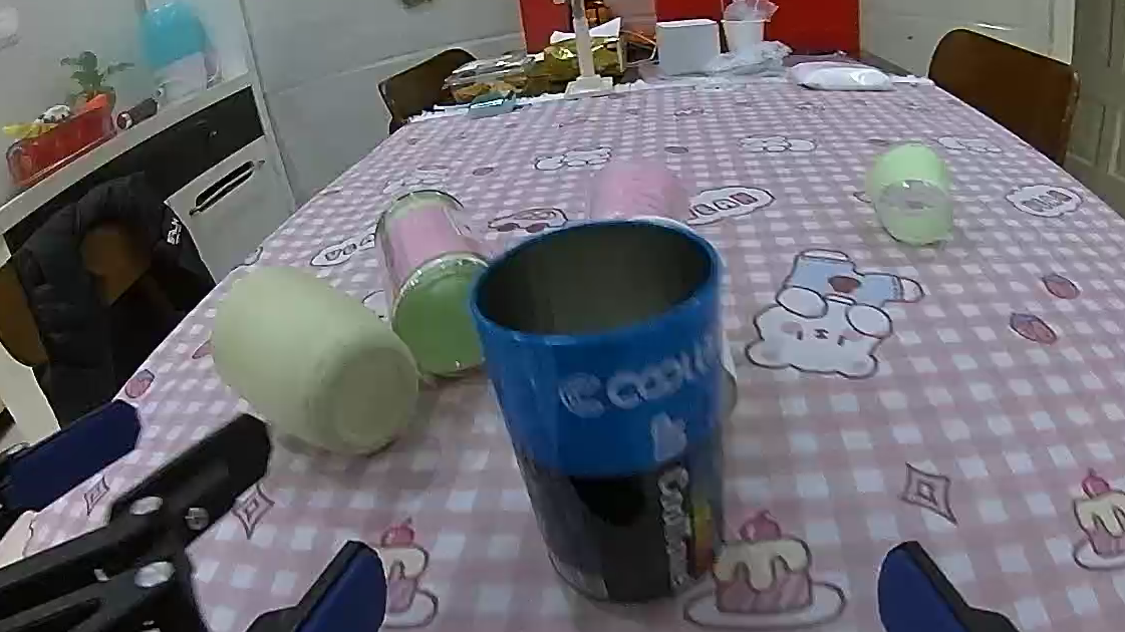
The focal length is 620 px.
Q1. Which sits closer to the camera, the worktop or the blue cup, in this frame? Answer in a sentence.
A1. The closer one is the blue cup.

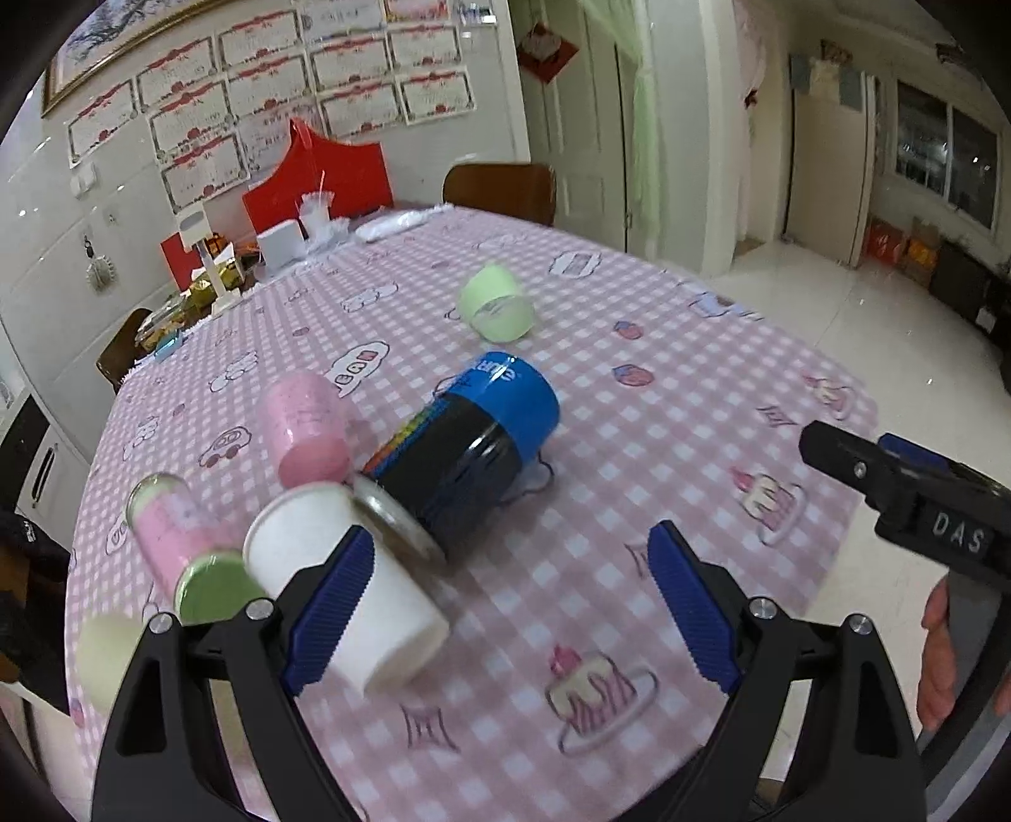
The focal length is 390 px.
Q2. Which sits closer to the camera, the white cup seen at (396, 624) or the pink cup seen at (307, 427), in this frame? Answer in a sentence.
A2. The closer one is the white cup.

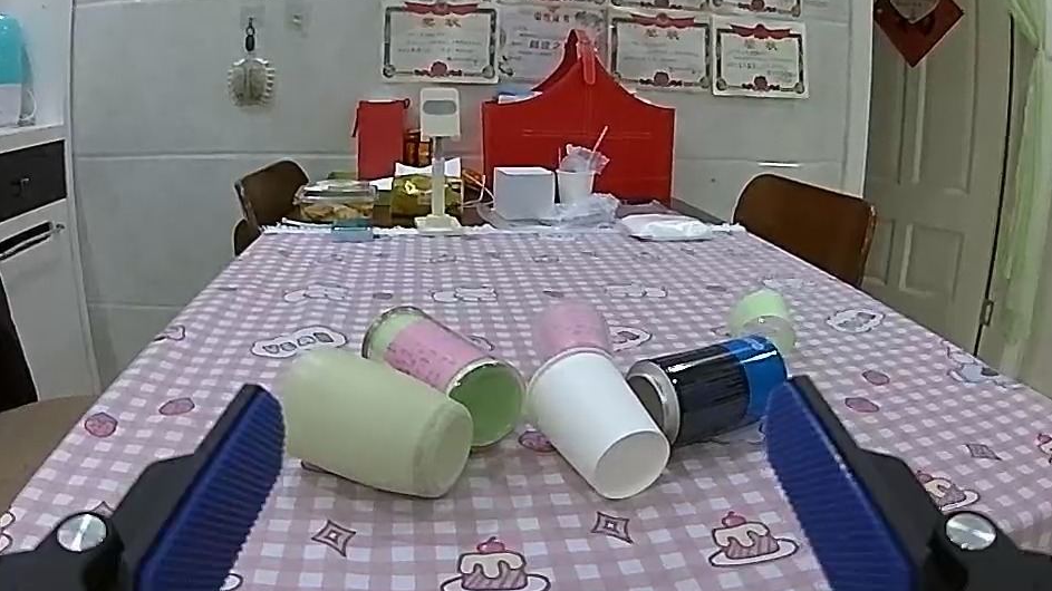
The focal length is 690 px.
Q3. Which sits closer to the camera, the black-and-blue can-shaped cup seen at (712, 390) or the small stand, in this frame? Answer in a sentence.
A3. The closer one is the black-and-blue can-shaped cup.

